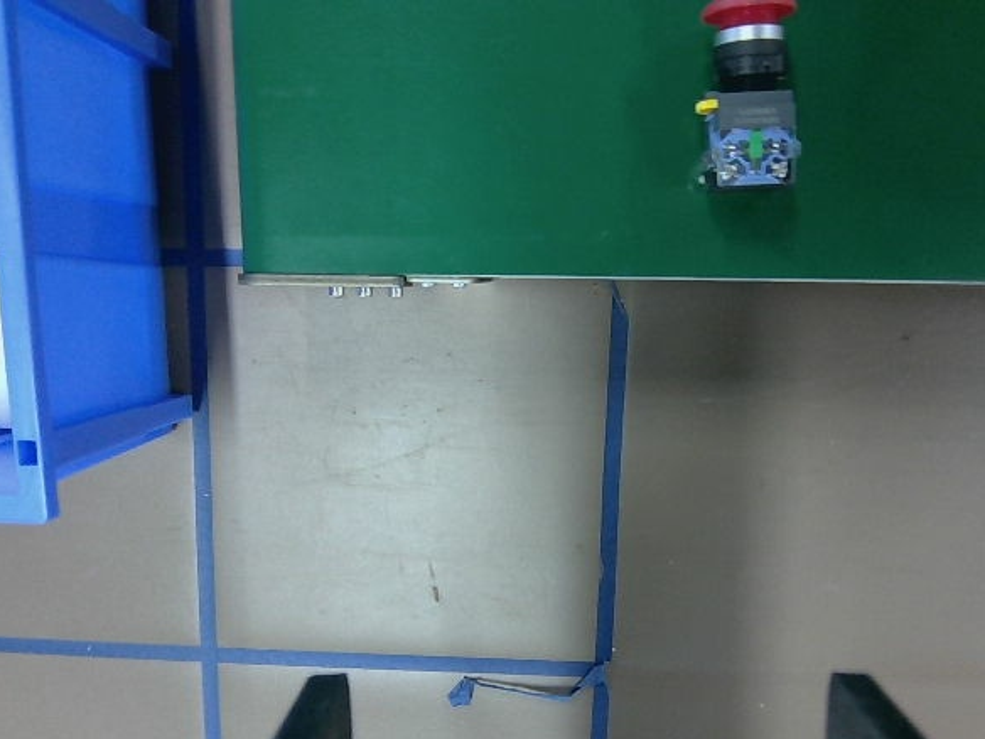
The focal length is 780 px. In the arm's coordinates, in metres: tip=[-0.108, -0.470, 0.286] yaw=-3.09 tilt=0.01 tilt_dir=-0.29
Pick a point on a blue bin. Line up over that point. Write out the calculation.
Blue bin: at (76, 248)
Where the gripper would land: (567, 451)
Gap right in the image ~ -0.223 m
Gap up in the image ~ 0.112 m
Image right, in the arm's axes = (cos(yaw), sin(yaw)) = (cos(-3.09), sin(-3.09)) = (-0.999, -0.052)
Image up, in the arm's axes = (-sin(yaw), cos(yaw)) = (0.052, -0.999)
Move = gap right * image right + gap up * image up = -0.223 * (-0.999, -0.052) + 0.112 * (0.052, -0.999) = (0.229, -0.100) m
New position = tip + move = (-0.108, -0.470) + (0.229, -0.100) = (0.121, -0.570) m
Length of the move = sqrt(0.229**2 + (-0.100)**2) = 0.250 m
Lined up already (within 0.02 m)? 0.250 >= 0.02, so no
